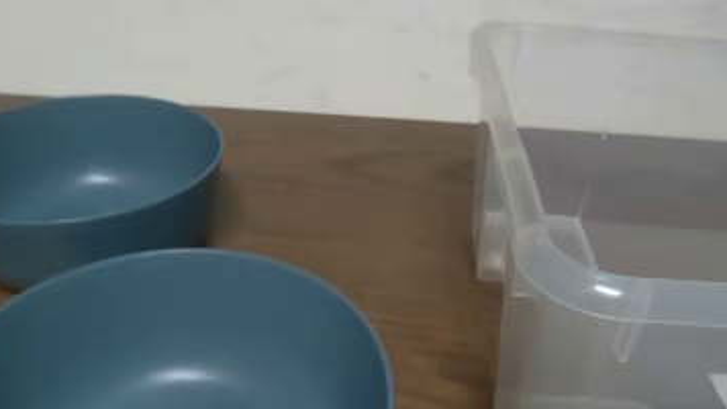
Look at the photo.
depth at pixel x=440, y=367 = 34.6cm
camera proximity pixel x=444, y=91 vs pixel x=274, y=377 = pixel x=274, y=377
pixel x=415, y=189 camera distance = 50.6cm
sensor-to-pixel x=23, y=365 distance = 27.7cm
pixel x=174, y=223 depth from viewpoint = 37.2cm
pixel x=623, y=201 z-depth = 45.4cm
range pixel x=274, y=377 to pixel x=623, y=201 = 27.6cm
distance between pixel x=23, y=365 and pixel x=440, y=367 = 19.6cm
